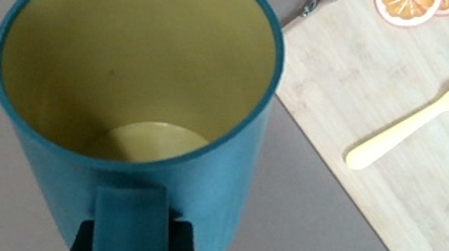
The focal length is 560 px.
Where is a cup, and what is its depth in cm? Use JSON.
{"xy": [139, 60], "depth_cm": 21.0}
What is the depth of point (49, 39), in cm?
18.2
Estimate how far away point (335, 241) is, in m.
0.570
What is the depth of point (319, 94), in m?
0.508
